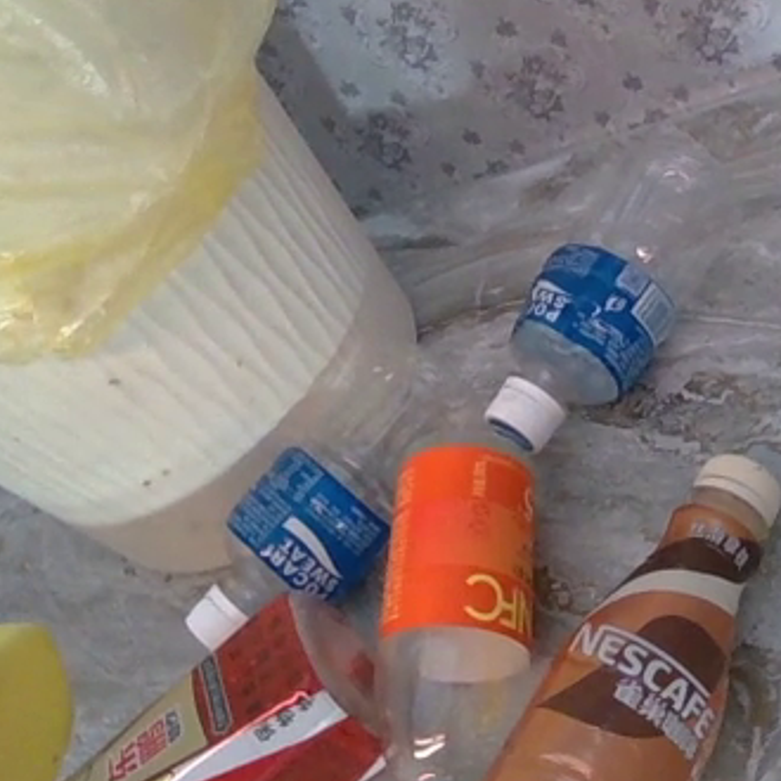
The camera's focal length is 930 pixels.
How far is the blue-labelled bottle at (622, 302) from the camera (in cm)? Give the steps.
Real size ≈ 6.3 cm
Edges: (550, 258), (669, 331)
Size in pixels = √((669 - 550)² + (331 - 258)²) = 140 px
Distance = focal length × real size / size in pixels = 930 × 6.3 / 140 = 41.9 cm
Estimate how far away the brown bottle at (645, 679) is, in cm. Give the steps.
Real size ≈ 5.3 cm
Edges: (568, 641), (721, 717)
Size in pixels = √((721 - 568)² + (717 - 641)²) = 171 px
Distance = focal length × real size / size in pixels = 930 × 5.3 / 171 = 28.8 cm
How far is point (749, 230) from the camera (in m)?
0.47
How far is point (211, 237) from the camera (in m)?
0.38
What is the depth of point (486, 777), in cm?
28.4
